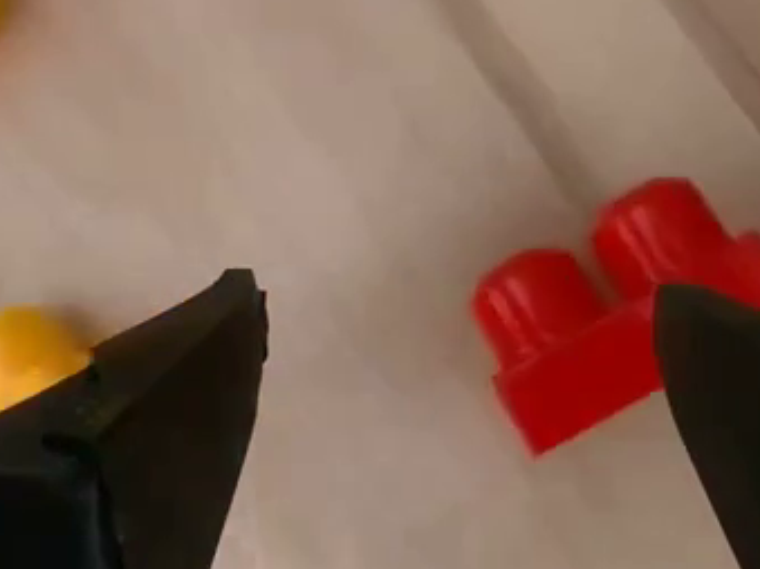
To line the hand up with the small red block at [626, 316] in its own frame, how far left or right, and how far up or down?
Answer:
Right 36 mm; down 20 mm
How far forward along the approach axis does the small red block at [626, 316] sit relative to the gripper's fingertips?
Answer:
36 mm
